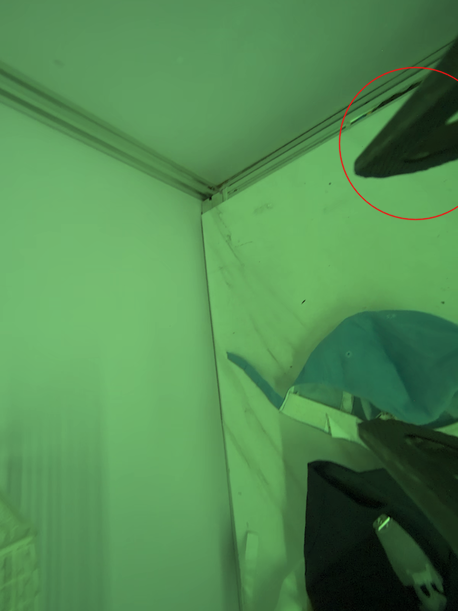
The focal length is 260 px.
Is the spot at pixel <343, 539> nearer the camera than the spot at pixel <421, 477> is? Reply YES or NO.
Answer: NO.
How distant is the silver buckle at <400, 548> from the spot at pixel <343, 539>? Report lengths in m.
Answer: 0.056 metres.
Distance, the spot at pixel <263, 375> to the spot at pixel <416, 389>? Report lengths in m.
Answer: 0.208 metres.
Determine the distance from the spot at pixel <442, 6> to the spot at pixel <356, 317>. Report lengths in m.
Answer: 0.380 metres.
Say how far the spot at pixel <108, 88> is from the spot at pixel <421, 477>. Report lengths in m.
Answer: 0.491 metres.
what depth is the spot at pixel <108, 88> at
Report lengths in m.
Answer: 0.349 metres.
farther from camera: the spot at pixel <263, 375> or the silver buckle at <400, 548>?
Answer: The spot at pixel <263, 375>.
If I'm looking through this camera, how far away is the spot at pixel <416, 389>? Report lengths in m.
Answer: 0.258 metres.
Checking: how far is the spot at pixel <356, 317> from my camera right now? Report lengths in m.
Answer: 0.316 metres.
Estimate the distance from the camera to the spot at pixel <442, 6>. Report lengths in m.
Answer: 0.303 metres.
